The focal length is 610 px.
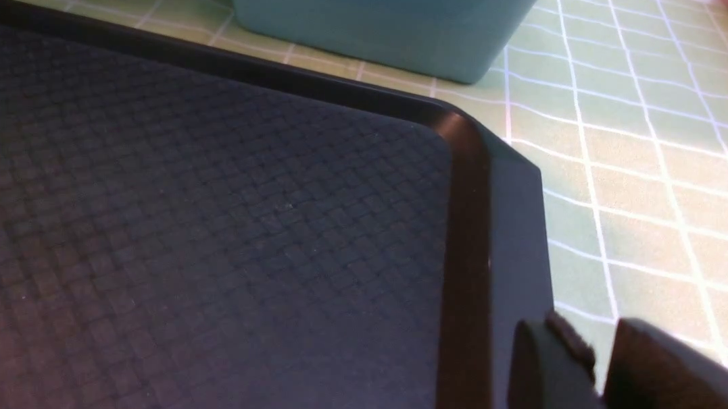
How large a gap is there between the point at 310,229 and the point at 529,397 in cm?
19.7

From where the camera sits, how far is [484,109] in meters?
0.378

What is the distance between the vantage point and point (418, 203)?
0.307m

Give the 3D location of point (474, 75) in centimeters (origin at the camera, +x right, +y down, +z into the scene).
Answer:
(6.9, -8.1, 38.7)

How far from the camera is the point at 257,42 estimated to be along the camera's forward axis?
39.7 cm

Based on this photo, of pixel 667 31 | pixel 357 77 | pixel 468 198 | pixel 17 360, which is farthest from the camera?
pixel 667 31

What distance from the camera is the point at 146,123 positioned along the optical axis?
31.7 centimetres

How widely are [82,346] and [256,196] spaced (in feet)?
0.334

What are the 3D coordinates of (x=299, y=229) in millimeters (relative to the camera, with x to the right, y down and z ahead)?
(-30, 11, 281)

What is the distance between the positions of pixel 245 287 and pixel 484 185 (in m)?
0.121

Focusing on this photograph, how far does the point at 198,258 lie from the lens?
0.855ft

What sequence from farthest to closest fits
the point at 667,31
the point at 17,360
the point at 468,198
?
the point at 667,31 > the point at 468,198 > the point at 17,360

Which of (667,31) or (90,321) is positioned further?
(667,31)

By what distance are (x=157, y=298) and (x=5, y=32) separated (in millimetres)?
217

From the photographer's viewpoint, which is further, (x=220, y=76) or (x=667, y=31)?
(x=667, y=31)

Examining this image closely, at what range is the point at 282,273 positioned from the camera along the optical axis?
261 mm

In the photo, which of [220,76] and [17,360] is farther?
[220,76]

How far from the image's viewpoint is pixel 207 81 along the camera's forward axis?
0.353 m

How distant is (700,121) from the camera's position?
1.329 ft

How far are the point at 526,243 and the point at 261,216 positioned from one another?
0.119 metres

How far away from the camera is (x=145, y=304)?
24.1cm

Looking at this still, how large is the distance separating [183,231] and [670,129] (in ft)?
1.006

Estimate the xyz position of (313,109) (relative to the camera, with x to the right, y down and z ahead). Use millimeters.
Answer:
(-29, -54, 350)
